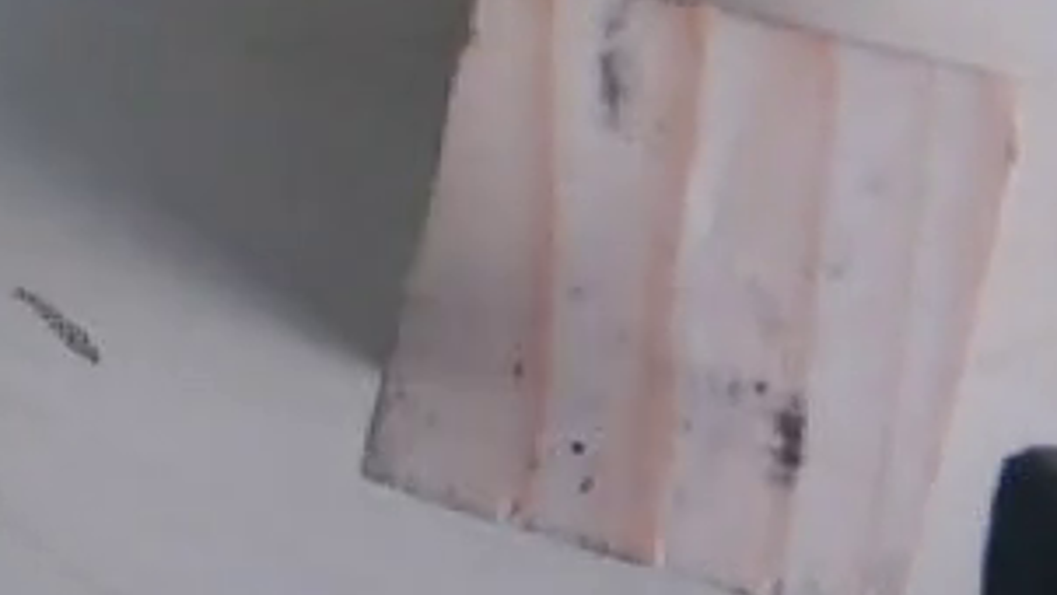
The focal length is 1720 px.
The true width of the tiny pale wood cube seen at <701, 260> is 4.9 cm.
